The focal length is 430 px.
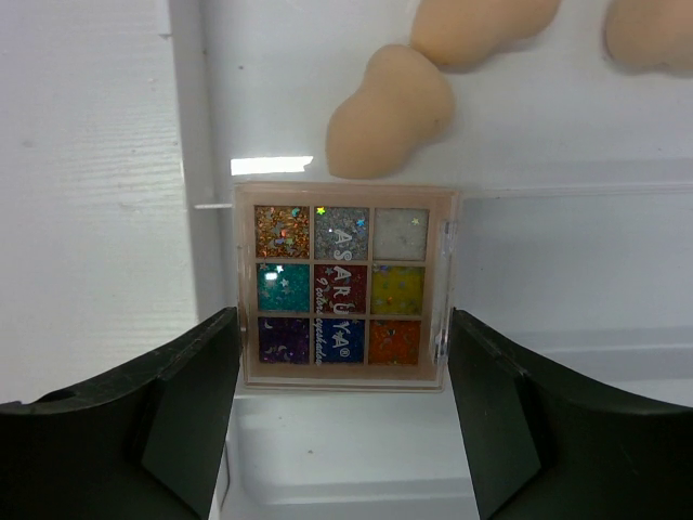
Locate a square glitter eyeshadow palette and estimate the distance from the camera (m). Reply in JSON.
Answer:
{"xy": [344, 284], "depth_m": 0.139}

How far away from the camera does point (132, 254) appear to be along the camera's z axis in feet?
0.662

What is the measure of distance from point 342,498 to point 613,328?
161 mm

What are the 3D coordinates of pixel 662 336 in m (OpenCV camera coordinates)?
(0.156, 0.038, 0.206)

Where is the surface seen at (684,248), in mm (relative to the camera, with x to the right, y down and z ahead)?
(161, -5, 198)

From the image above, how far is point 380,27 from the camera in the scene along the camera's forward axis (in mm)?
181

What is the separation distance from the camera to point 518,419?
85 millimetres

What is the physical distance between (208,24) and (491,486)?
19.6cm

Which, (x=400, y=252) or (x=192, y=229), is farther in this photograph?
(x=192, y=229)

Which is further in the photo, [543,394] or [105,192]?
[105,192]

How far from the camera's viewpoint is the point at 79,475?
0.061m

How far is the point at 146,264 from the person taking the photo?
7.99 inches

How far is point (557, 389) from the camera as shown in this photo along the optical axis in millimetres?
76

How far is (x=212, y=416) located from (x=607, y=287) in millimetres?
186

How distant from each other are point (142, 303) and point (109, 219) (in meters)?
0.043

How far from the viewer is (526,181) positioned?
0.631ft

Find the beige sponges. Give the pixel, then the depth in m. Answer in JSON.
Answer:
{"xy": [392, 114], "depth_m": 0.156}

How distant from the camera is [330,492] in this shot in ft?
0.724

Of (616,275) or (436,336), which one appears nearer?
(436,336)
